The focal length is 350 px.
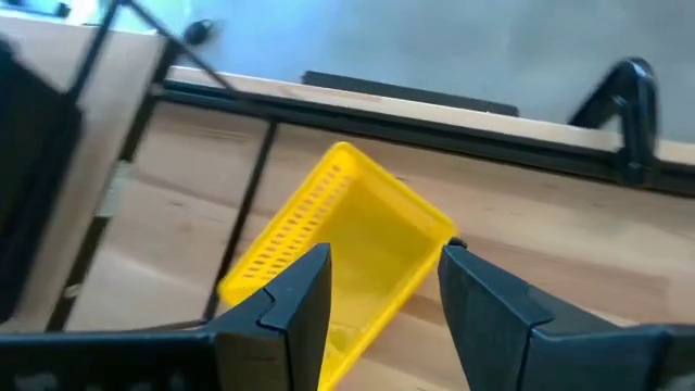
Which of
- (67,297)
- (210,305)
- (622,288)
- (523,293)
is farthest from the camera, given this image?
(210,305)

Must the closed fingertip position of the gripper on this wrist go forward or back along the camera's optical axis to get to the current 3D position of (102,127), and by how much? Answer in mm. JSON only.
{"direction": "forward", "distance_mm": 93}

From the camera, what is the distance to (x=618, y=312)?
0.25m

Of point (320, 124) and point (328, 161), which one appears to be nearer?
point (328, 161)

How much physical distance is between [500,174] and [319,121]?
170 mm

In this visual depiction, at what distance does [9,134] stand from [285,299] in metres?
0.19

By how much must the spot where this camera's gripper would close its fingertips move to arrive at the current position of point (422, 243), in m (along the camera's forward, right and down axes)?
(0.183, 0.046, 0.022)

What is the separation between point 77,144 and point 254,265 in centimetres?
14.3

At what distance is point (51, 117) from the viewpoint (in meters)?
0.19

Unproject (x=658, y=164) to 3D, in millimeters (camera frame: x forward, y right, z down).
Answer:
(257, 224, -23)

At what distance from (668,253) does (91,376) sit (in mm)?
327

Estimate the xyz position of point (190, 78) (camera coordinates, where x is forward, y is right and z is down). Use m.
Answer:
(0.391, -0.184, -0.131)

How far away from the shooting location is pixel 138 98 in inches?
8.36

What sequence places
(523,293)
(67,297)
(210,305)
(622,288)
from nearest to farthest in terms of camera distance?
(523,293) < (67,297) < (622,288) < (210,305)

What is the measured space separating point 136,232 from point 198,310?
0.12 m

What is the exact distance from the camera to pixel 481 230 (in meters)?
0.28

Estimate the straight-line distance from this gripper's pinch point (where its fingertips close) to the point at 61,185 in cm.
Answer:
19.3

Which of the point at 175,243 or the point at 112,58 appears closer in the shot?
the point at 112,58

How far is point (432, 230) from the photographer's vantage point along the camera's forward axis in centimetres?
27.2

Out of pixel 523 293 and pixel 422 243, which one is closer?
pixel 523 293

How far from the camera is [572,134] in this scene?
277 millimetres

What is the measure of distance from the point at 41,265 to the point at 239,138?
21.4 cm

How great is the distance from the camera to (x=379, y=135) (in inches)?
12.71

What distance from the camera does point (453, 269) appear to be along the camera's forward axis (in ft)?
0.30

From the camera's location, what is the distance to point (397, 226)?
11.85 inches

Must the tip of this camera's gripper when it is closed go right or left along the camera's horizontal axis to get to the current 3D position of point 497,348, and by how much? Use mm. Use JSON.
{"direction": "right", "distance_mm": 18}

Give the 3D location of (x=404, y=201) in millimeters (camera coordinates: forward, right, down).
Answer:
(267, 38, 5)
